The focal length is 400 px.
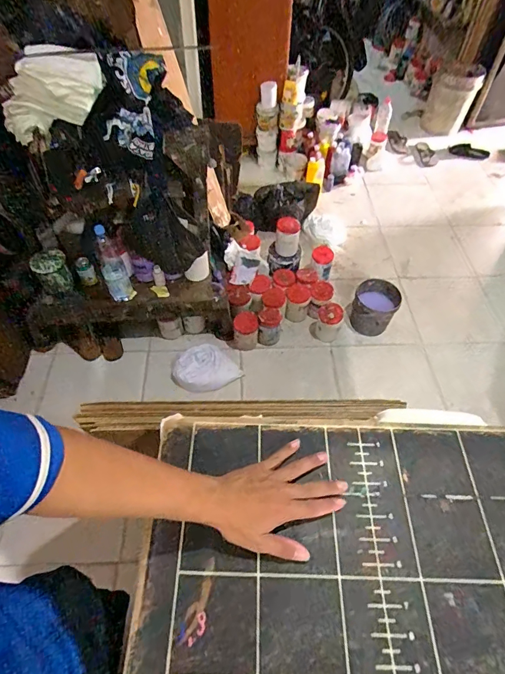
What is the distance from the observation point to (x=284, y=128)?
2.407 meters

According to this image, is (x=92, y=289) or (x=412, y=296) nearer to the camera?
(x=92, y=289)

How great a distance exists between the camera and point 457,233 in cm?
233.6

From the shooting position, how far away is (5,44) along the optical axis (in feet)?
4.011

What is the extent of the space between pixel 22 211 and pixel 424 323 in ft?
5.952

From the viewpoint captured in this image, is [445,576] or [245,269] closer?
[445,576]

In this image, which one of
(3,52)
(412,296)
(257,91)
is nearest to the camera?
(3,52)

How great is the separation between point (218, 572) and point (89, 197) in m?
1.372

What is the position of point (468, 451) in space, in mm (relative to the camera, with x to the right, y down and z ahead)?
(319, 169, 604)

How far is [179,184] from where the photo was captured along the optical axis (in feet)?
4.660

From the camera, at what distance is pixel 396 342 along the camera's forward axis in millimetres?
1841

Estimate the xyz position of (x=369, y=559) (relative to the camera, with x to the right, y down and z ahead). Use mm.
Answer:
(148, 282, 516)

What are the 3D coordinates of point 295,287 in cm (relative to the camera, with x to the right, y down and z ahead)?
(19.6, -22.7, 182.7)

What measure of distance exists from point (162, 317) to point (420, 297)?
1278 millimetres

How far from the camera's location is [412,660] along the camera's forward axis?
0.458 metres

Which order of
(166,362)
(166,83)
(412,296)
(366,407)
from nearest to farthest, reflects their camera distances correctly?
(366,407), (166,83), (166,362), (412,296)

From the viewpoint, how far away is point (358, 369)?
1.783m

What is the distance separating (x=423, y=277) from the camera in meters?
2.088

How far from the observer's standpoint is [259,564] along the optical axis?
51.0 centimetres

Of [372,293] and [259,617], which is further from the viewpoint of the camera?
[372,293]

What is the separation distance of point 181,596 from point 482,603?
1.185 ft

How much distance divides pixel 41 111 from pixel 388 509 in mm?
1320

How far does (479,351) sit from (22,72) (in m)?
1.986
